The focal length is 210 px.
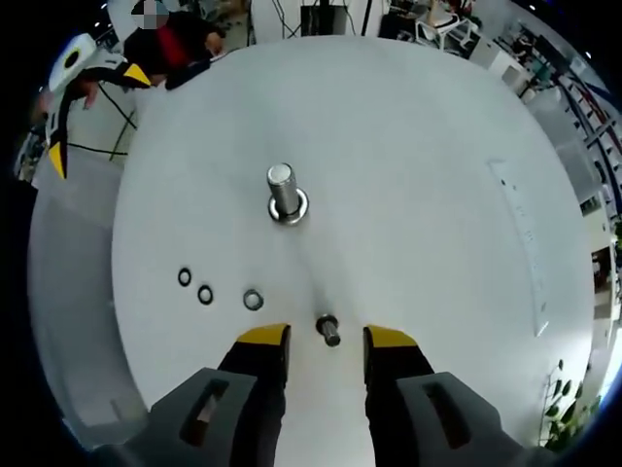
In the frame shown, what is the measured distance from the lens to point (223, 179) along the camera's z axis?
0.667ft

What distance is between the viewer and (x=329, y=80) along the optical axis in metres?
0.255

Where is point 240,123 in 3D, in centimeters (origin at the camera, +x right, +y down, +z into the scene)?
(-10.1, -15.1, 22.7)

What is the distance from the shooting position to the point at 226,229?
0.189 meters

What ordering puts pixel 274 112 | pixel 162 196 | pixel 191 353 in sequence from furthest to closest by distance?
pixel 274 112 → pixel 162 196 → pixel 191 353

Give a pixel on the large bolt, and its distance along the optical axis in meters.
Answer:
(284, 192), 0.138 meters

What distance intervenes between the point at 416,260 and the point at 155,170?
0.341 metres

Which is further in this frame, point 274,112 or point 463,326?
point 274,112

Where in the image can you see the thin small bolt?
(328,328)

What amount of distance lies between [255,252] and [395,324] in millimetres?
145

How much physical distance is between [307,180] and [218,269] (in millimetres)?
125

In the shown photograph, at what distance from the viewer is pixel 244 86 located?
0.251m

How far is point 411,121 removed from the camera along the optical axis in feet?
0.771

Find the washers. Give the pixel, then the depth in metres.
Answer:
(205,295), 0.172 metres

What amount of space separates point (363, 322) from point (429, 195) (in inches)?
5.99

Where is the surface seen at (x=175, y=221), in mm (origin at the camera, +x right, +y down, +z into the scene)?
(-159, -19, 190)

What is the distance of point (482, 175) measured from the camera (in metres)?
0.217

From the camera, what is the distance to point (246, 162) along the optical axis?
8.23 inches

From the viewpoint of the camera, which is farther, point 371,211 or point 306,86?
point 306,86

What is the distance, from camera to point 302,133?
0.221 m
